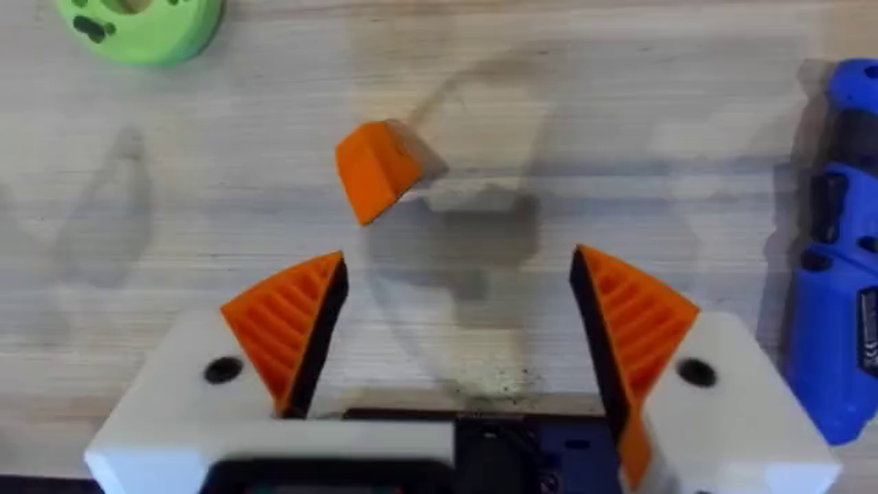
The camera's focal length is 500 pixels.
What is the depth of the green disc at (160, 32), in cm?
25.9
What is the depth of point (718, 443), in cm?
9.9
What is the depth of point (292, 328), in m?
0.139
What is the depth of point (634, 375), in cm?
12.3
